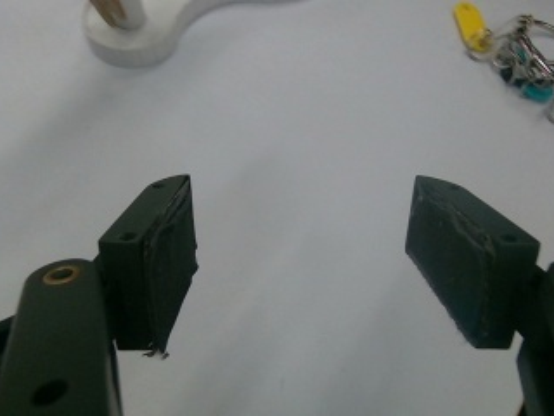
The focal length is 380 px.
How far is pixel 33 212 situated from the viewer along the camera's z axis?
0.198 meters

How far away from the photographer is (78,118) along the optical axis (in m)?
0.221

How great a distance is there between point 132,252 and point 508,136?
261mm

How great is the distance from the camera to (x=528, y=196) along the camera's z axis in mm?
234

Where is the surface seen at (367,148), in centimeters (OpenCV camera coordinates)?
(5.7, -3.7, 23.5)

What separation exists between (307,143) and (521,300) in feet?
0.553

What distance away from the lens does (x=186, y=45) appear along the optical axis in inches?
9.79

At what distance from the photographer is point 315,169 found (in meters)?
0.225

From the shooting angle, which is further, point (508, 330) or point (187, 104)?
point (187, 104)

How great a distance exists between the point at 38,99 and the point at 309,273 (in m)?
0.189

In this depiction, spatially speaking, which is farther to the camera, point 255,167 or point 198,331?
point 255,167

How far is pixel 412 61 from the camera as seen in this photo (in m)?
0.265

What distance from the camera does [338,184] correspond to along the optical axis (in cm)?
22.3

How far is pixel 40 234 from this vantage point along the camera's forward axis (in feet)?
0.637

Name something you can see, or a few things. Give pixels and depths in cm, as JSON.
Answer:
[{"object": "keys", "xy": [549, 66], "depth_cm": 25.5}]

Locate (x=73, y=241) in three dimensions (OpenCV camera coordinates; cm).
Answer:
(-10.6, 1.8, 19.5)

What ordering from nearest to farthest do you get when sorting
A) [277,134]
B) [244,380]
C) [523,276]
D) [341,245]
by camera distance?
[523,276], [244,380], [341,245], [277,134]

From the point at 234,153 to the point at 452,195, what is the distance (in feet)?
0.491
